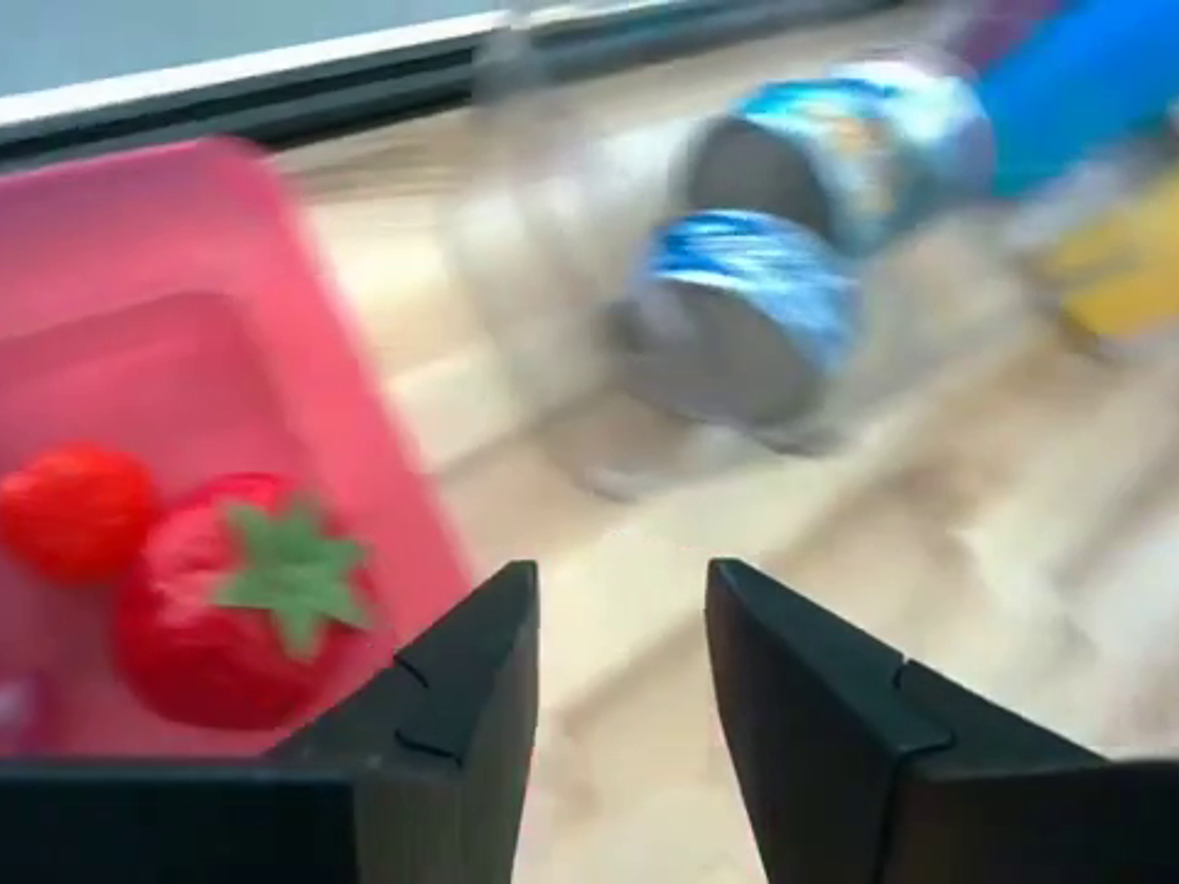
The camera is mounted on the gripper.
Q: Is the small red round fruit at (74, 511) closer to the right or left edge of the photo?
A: Left
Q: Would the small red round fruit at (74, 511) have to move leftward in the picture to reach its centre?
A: No
